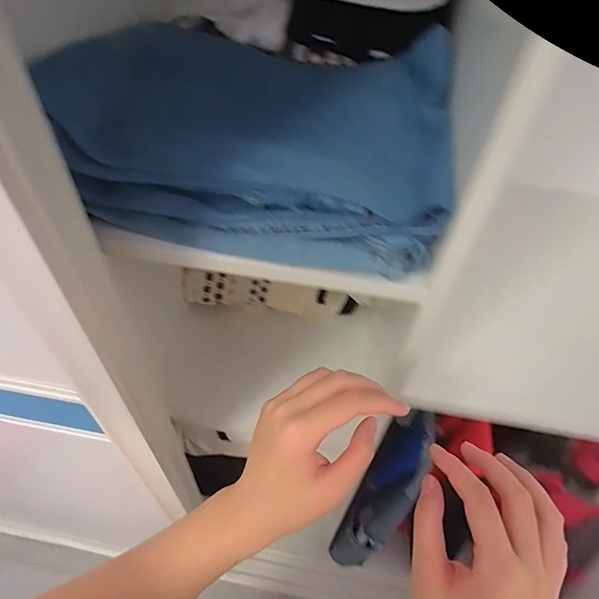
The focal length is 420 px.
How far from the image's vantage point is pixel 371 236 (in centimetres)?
33.2

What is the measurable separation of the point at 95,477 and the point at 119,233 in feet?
4.25

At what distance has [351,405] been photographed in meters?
0.25

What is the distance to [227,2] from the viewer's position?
460 mm

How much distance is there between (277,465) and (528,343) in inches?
25.74

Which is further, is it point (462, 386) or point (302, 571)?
point (302, 571)

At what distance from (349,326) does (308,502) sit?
54.1cm

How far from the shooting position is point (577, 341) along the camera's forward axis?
711 mm

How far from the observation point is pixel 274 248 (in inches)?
14.19

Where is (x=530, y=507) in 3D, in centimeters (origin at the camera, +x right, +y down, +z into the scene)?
(13.4, 12.1, 24.3)

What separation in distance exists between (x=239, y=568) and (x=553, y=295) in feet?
3.46

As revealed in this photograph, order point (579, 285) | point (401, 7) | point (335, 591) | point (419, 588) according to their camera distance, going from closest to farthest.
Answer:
point (419, 588), point (401, 7), point (579, 285), point (335, 591)

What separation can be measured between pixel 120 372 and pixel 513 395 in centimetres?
64.8

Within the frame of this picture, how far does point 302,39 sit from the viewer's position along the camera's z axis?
0.46 metres

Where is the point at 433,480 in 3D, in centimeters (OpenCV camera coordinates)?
(8.6, 11.5, 26.7)

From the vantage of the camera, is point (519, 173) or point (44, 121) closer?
point (44, 121)

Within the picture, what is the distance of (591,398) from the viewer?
2.195 feet

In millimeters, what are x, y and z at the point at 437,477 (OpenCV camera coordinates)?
(88, 114, 268)

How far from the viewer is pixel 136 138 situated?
0.35 metres

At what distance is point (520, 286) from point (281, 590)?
1.01m

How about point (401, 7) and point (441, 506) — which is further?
point (401, 7)

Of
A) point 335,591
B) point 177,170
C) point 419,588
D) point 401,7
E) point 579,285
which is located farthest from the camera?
point 335,591

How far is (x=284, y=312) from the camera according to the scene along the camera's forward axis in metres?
0.77
